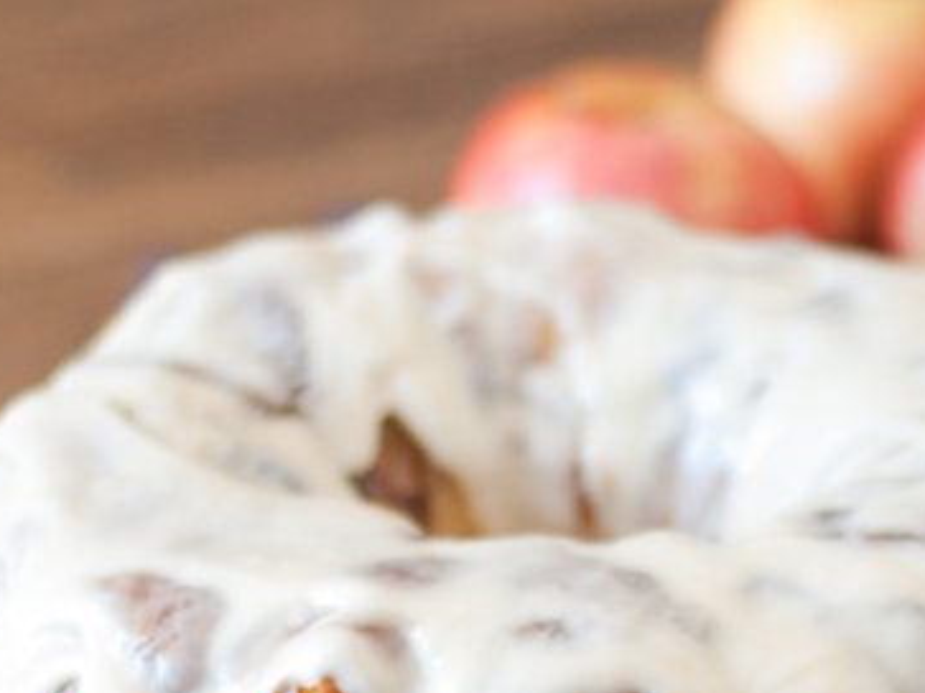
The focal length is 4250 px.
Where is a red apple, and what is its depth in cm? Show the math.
Pixel: (633, 151)
Edges: (475, 128), (809, 189)
Span in pixels = √((809 − 475)² + (189 − 128)²) = 340 px
Physical span ≈ 7.8 cm
Distance = focal length × physical span ÷ span in pixels = 4250 × 7.8 ÷ 340 = 97.5 cm
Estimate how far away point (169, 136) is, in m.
1.226
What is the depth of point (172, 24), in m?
1.322
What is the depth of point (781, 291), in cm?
78.2
